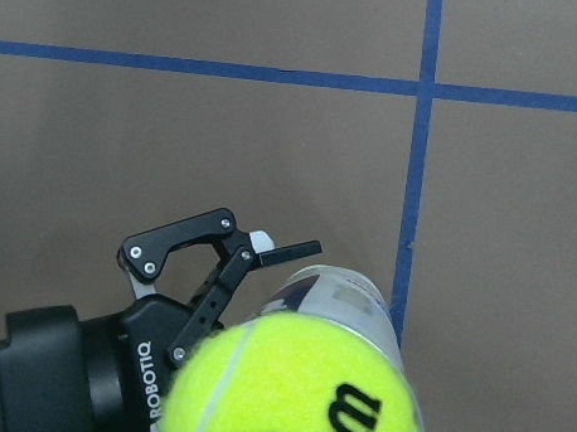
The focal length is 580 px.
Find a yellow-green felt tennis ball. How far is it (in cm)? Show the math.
Position in the image: (285, 382)
Endpoints: (174, 381), (405, 381)
Size in the image = 405 - 174 = 231 px
True size ~ 6.0 cm
Distance from the camera = focal length * true size / size in the image = 580 * 6.0 / 231 = 15.1 cm
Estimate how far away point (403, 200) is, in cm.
38.7
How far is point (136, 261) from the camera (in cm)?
27.6
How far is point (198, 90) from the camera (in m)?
0.421
